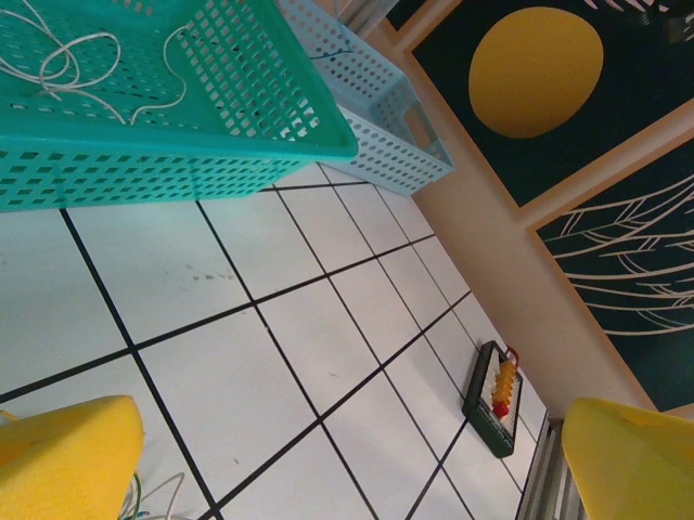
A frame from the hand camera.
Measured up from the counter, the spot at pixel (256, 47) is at 7.5 centimeters.
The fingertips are 17.4 centimeters off the counter.
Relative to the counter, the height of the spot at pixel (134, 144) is 10.5 centimeters.
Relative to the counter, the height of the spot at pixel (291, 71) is 9.1 centimeters.
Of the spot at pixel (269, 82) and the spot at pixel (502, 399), the spot at pixel (269, 82) is higher.
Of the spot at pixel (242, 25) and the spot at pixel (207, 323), the spot at pixel (242, 25) is higher.
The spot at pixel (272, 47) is 8.9 centimeters above the counter.
